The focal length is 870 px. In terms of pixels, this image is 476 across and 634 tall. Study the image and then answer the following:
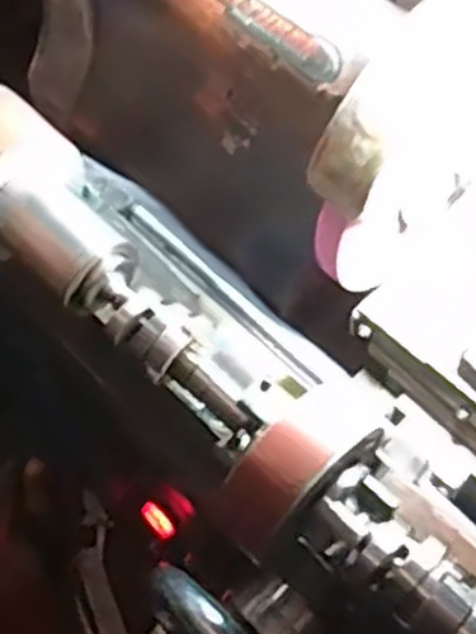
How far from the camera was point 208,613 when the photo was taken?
0.482 meters

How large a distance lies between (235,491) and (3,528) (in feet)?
2.161

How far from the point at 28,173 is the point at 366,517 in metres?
0.249

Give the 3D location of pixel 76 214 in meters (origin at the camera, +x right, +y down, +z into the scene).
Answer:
(-0.091, -0.058, 0.491)

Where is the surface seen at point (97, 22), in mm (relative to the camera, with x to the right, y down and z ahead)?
(-103, -216, 620)

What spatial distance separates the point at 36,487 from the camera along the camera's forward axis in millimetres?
970

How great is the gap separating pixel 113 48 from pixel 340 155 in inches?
11.40

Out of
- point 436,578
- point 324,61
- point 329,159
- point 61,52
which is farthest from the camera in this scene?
point 61,52

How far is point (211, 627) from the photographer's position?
0.479 metres

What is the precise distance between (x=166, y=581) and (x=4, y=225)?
0.215 m

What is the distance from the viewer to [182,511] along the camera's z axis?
0.669 metres

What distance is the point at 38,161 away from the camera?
469mm

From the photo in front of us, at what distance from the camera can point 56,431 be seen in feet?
3.195

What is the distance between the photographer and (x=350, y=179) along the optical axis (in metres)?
0.402

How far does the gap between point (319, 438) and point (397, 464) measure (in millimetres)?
88

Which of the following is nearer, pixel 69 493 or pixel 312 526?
pixel 312 526

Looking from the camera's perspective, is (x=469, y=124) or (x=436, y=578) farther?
(x=469, y=124)

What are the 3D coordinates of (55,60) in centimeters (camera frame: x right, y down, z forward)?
(-14.6, -20.5, 67.9)

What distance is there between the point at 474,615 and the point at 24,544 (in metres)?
0.703

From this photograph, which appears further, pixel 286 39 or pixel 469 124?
pixel 469 124

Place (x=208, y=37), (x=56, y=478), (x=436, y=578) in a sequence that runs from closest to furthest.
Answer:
(x=436, y=578) < (x=208, y=37) < (x=56, y=478)

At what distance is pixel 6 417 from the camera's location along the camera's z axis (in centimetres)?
96.1

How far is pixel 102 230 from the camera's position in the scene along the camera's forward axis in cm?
50.3
